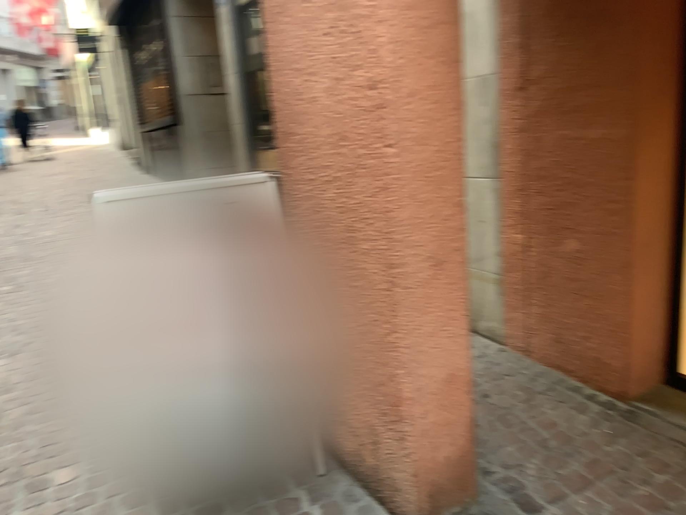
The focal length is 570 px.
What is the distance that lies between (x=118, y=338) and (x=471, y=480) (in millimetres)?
1339

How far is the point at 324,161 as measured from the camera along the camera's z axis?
1781 mm

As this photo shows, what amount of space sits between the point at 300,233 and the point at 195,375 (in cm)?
63

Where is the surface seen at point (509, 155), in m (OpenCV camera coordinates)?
(0.81, -0.48, 2.67)

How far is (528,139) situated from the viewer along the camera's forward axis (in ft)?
8.39

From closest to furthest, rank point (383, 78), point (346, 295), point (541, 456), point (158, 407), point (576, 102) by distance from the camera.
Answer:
point (383, 78) → point (346, 295) → point (158, 407) → point (541, 456) → point (576, 102)

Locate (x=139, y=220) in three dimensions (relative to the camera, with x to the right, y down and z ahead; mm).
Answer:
(-687, -131, 1973)

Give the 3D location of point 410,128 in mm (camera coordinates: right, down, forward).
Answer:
(209, -370, 1630)

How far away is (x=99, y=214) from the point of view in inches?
76.5

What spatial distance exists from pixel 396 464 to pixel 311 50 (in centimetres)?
132

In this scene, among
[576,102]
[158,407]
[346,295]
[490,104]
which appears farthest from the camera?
[490,104]

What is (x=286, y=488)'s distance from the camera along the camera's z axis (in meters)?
2.09

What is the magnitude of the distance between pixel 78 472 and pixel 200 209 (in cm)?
120

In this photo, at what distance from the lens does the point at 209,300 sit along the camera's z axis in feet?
6.74

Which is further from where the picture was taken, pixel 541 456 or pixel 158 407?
pixel 541 456

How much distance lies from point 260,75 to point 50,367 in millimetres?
2210

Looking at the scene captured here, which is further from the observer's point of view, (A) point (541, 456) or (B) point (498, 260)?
(B) point (498, 260)

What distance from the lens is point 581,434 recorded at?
2264 millimetres

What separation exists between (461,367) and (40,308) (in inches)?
137

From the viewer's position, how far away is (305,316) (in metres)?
2.13

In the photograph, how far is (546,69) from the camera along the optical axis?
2.40m

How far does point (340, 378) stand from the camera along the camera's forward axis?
1971 mm

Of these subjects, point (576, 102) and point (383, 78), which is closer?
point (383, 78)
